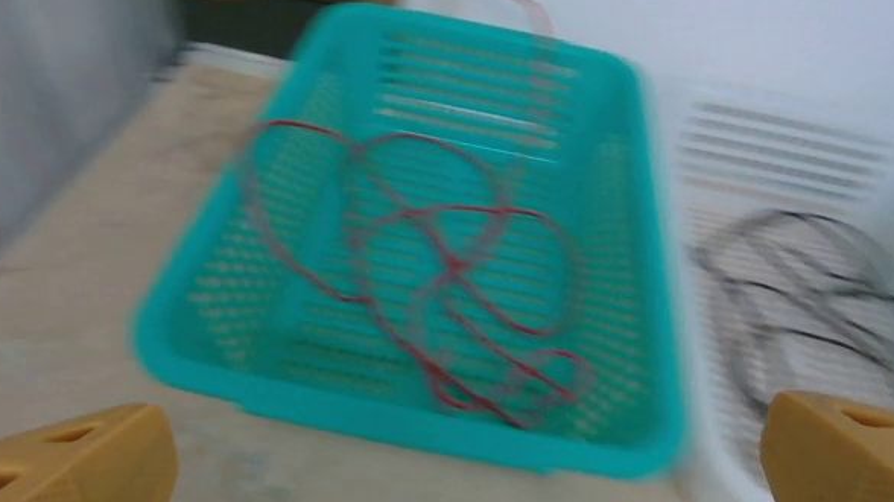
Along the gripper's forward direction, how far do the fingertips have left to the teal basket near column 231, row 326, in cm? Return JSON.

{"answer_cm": 20.6}

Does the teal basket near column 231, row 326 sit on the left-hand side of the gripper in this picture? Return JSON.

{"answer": true}

